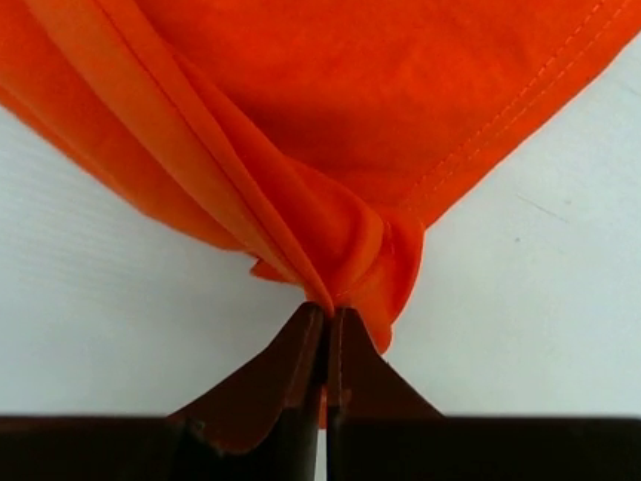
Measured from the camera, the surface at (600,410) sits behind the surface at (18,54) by 4.2 inches.
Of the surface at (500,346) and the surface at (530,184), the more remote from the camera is the surface at (500,346).
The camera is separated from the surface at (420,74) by 7.0 inches.
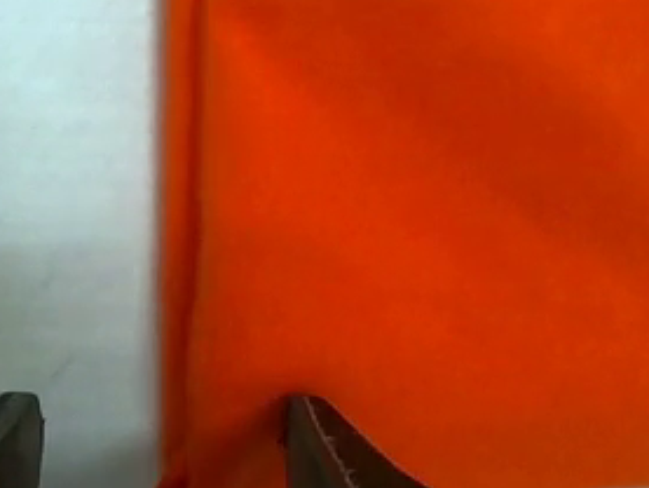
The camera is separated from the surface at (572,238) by 7.0 inches.
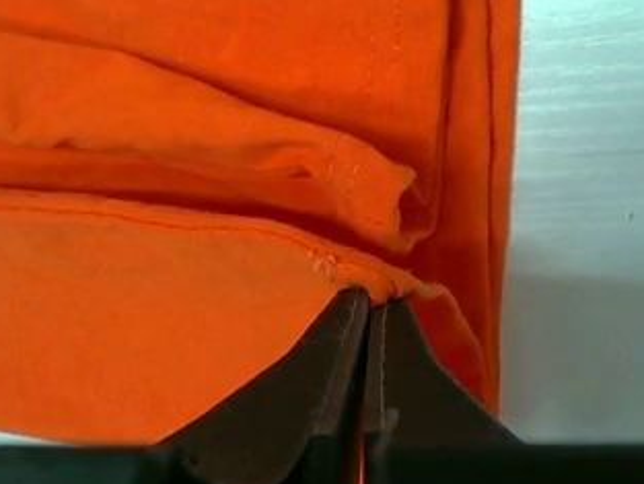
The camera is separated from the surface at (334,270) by 7.3 inches.
